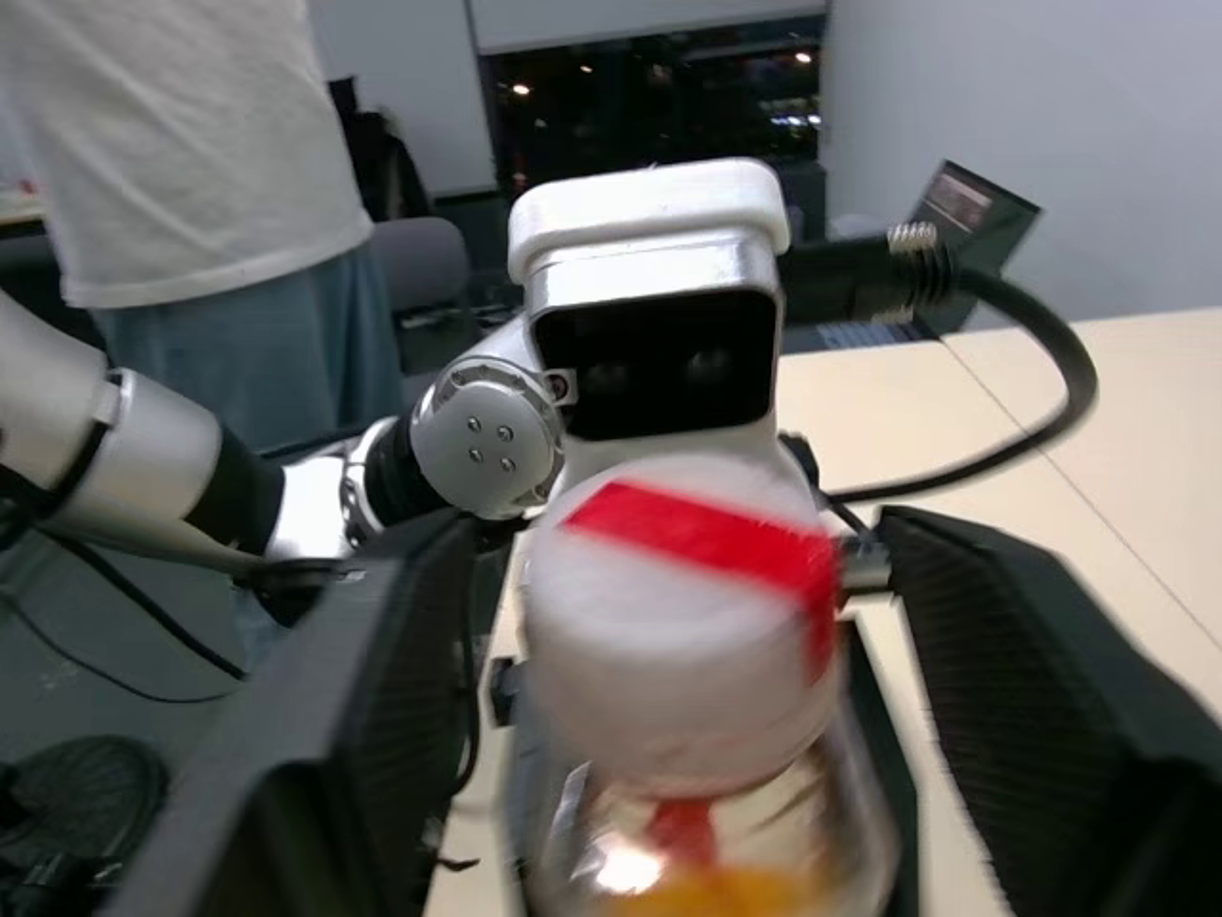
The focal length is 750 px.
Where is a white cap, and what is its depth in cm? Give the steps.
Position in the image: (680, 597)
Endpoints: (525, 633), (832, 616)
Size in the image = √((832 − 525)² + (633 − 616)²) = 307 px
True size ≈ 3.6 cm
Depth = focal length × true size / size in the image = 750 × 3.6 / 307 = 8.8 cm
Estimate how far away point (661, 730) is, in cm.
8.5
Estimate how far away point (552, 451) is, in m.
0.253
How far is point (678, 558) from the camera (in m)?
0.088
